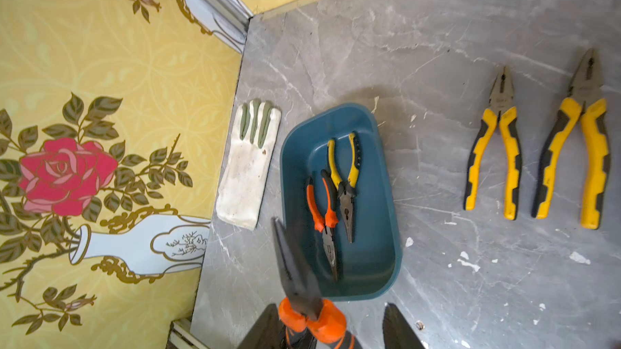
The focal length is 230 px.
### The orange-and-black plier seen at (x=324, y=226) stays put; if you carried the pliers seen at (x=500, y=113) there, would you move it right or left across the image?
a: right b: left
b

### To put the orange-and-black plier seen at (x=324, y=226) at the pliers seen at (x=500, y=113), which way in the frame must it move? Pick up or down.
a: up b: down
a

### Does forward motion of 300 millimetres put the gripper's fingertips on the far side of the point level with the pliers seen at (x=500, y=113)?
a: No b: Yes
b

